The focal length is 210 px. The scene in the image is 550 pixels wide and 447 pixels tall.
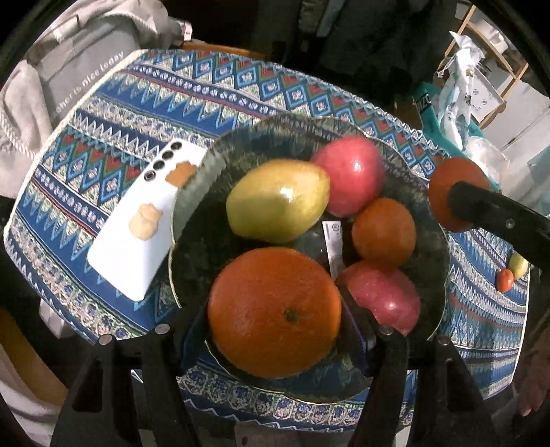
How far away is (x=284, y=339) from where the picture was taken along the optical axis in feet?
0.236

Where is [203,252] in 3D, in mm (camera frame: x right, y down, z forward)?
(-59, 18, 171)

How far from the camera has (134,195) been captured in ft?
0.544

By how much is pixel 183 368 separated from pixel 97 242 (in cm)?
15.9

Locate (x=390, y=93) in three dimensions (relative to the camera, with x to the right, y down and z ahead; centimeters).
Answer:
(34.8, -41.5, 45.6)

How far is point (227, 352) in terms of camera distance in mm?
76

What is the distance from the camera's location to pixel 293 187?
0.135 metres

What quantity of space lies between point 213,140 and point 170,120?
66mm

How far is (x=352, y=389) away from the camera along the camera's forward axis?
0.112 meters

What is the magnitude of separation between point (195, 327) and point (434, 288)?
197mm

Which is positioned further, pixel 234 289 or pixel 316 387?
pixel 316 387

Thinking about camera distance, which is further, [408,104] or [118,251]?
[408,104]

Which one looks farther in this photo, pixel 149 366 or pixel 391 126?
pixel 391 126

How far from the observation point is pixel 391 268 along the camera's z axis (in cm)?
13.9

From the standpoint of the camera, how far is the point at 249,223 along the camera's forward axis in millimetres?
147

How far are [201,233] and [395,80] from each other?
60.1cm

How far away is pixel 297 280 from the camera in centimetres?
8.4

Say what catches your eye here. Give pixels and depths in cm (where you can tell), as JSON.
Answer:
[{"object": "yellow-green mango", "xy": [277, 199], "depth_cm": 13.6}, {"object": "patterned cloth", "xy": [102, 102]}, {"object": "dark glass bowl", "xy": [195, 240]}, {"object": "white phone", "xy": [137, 237], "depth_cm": 15.6}]
